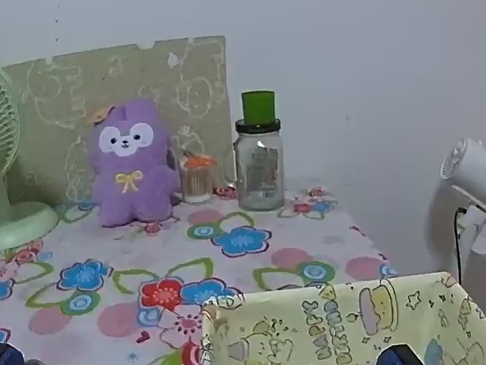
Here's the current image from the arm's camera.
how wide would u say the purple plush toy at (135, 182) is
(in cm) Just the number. 12
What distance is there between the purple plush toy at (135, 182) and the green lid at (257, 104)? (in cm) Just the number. 22
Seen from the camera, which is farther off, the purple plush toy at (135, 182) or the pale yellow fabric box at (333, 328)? purple plush toy
